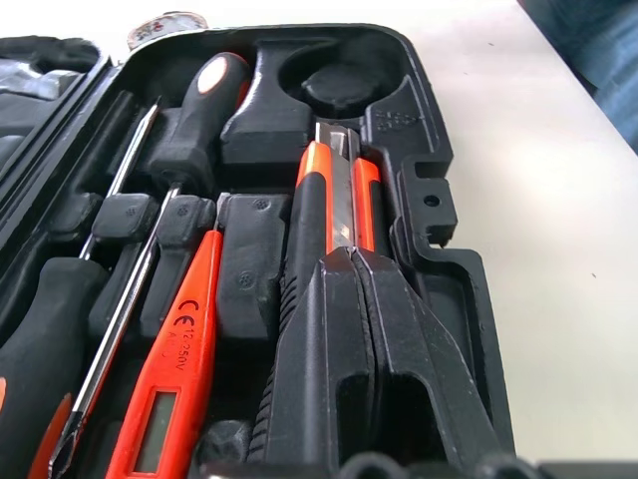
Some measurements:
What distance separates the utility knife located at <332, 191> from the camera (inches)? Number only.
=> 4.9
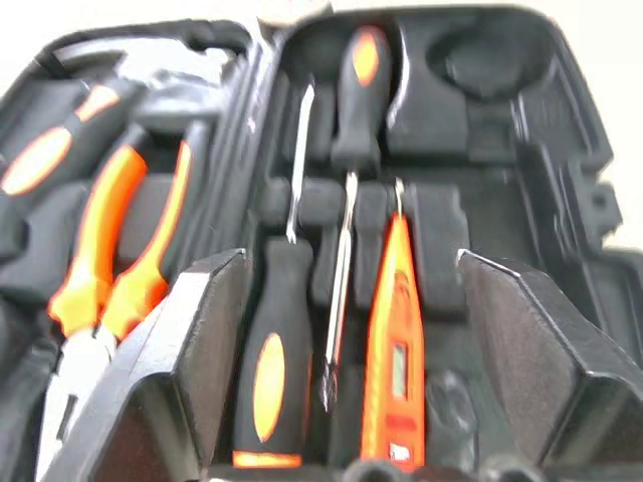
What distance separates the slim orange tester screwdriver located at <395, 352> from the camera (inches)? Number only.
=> 5.0
